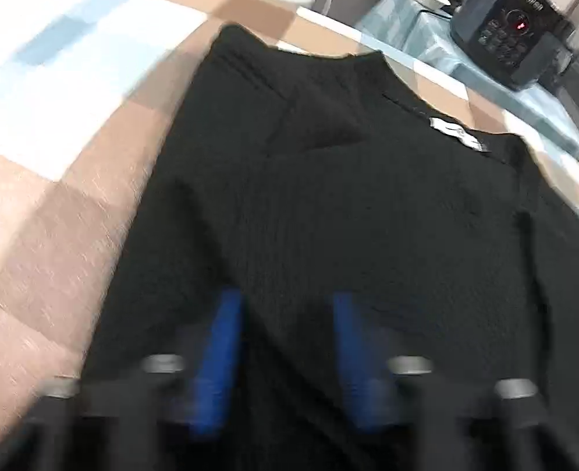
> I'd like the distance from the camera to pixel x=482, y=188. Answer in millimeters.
243mm, roughly.
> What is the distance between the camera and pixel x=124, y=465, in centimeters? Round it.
5cm.
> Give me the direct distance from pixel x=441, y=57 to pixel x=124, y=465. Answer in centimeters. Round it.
~90cm
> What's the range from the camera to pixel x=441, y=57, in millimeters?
The depth is 721mm.
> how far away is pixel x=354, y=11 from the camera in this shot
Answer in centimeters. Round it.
Roughly 123cm.
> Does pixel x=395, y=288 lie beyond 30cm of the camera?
Nope.
